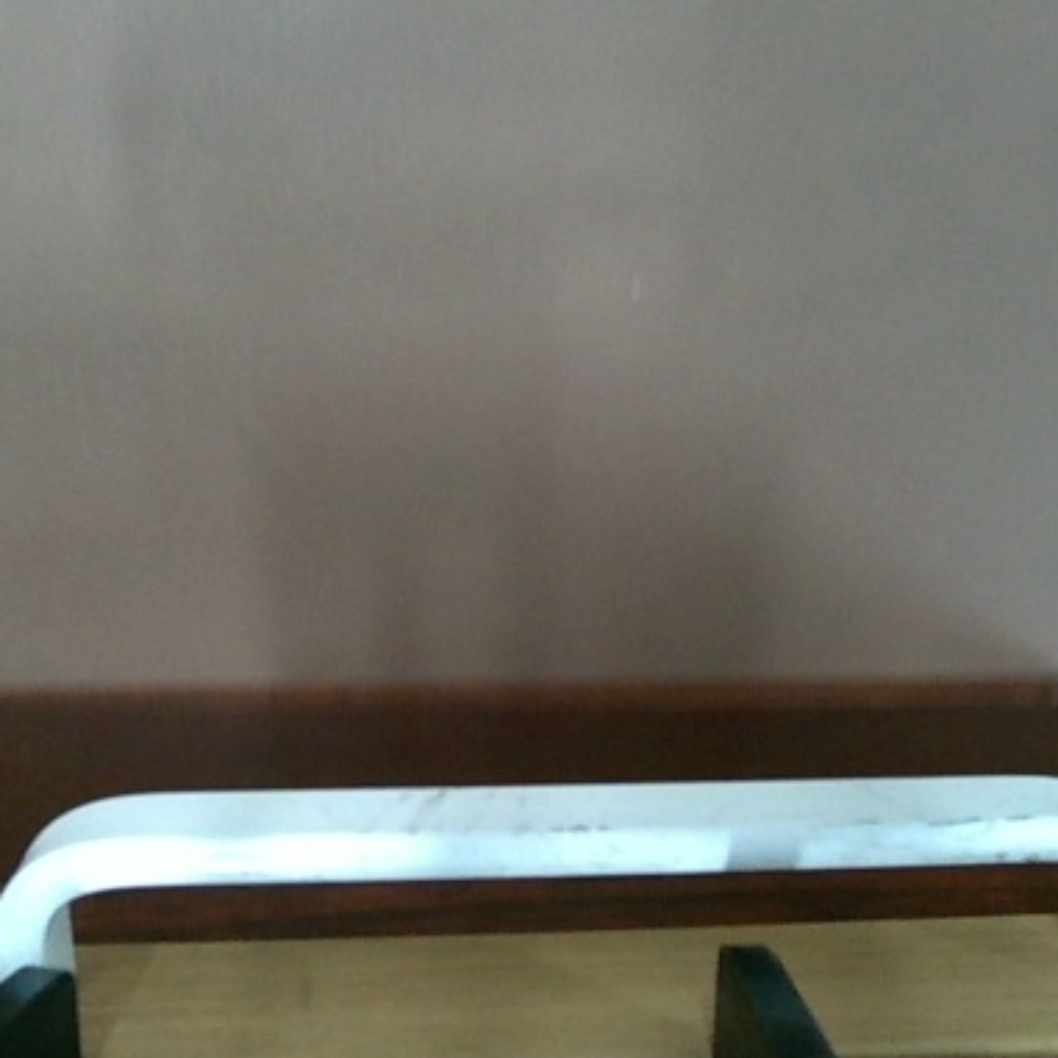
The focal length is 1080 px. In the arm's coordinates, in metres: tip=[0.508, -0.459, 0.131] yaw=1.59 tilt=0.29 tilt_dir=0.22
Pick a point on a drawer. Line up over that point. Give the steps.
Drawer: at (576, 1001)
Where the gripper would land: (393, 1004)
Offset right in the image ≈ 0.026 m
Offset up in the image ≈ 0.006 m
Image right, in the arm's axes = (cos(yaw), sin(yaw)) = (cos(1.59), sin(1.59)) = (-0.019, 1.000)
Image up, in the arm's axes = (-sin(yaw), cos(yaw)) = (-1.000, -0.019)
Move = offset right × image right + offset up × image up = 0.026 × (-0.019, 1.000) + 0.006 × (-1.000, -0.019) = (-0.006, 0.026) m
New position = tip + move = (0.508, -0.459) + (-0.006, 0.026) = (0.502, -0.433) m
Distance to move = √((-0.006)² + 0.026²) = 0.027 m
Lined up already (within 0.02 m)? 0.027 ≥ 0.02, so no
